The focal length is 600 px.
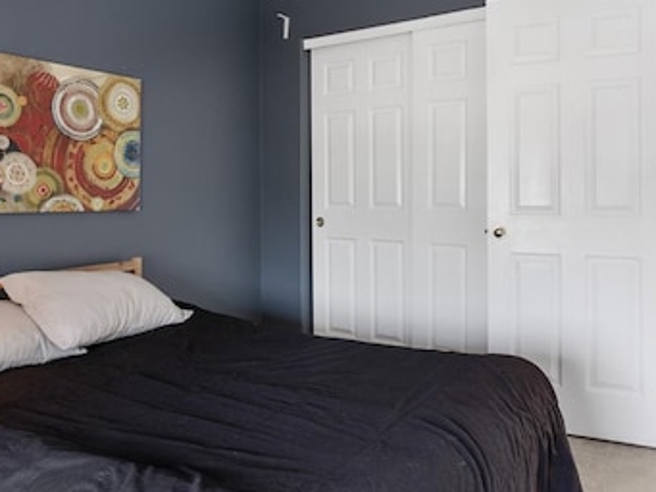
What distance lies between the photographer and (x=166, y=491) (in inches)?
47.3

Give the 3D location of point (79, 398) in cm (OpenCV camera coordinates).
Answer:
(-74, 45, 181)

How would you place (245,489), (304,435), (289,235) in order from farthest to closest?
(289,235) > (304,435) > (245,489)

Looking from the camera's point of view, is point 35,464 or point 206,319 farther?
point 206,319

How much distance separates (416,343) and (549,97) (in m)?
1.55

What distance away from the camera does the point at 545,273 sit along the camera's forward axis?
2958mm

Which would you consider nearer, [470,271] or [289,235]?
[470,271]

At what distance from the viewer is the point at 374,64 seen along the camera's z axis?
3567 millimetres

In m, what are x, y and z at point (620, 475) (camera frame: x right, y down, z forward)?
(1.21, 0.94, 2.60)

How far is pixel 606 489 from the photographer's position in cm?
248

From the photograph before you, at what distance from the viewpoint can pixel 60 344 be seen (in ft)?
7.17

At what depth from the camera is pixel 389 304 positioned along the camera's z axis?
143 inches

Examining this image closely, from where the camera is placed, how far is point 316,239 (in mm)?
3895

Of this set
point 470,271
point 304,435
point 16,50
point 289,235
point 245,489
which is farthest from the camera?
point 289,235

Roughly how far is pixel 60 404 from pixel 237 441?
2.00 ft

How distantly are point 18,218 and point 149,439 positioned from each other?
159 centimetres

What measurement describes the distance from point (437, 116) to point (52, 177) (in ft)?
6.70

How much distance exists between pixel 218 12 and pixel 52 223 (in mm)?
1701

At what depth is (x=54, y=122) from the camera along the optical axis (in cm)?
271

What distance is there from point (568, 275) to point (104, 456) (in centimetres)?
228

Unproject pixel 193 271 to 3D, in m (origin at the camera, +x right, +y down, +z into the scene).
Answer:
(-0.80, 0.15, 3.56)

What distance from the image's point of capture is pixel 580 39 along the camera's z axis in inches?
109
